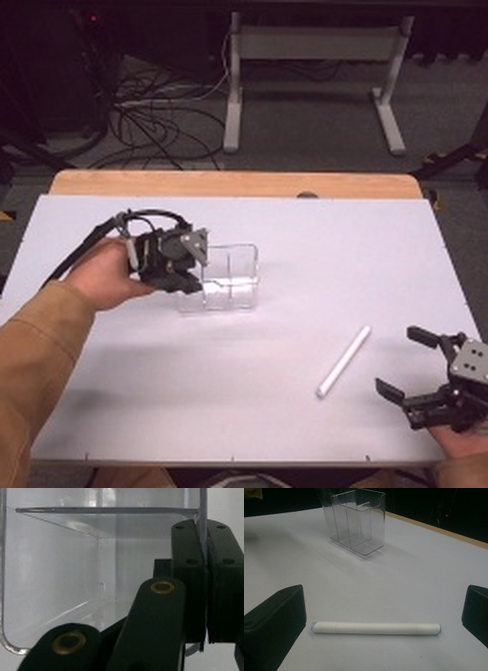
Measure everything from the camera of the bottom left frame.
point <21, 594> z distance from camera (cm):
13.1
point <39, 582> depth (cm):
15.0
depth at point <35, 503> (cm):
14.1
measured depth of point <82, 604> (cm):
19.5
